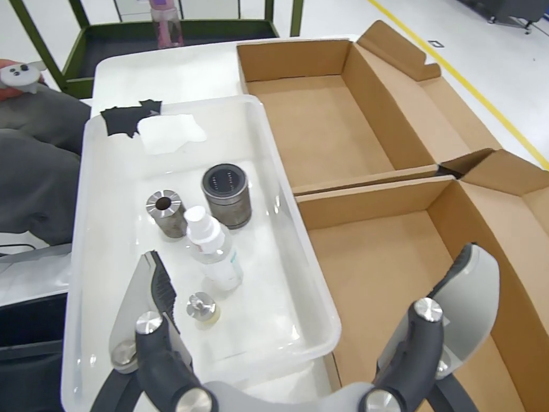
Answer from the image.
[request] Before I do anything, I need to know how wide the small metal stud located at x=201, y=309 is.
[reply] 2.8 centimetres
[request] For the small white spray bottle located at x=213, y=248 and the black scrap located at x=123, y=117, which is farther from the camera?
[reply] the black scrap
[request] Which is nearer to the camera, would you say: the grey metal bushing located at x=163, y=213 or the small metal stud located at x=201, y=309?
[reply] the small metal stud
